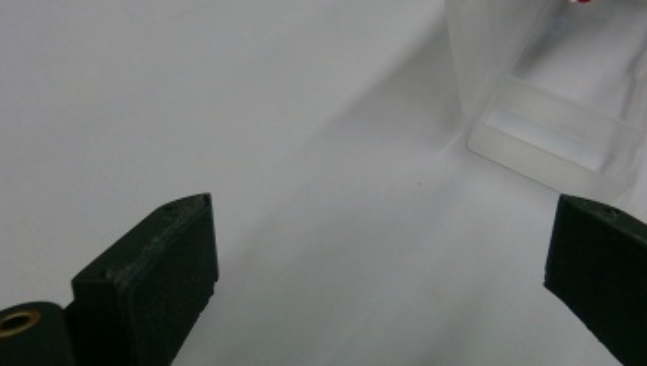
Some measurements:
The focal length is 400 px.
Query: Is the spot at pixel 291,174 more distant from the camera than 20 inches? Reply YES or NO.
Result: NO
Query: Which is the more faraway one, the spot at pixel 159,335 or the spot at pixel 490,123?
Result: spot at pixel 490,123
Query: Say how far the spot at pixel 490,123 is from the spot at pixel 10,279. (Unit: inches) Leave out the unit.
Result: 9.1
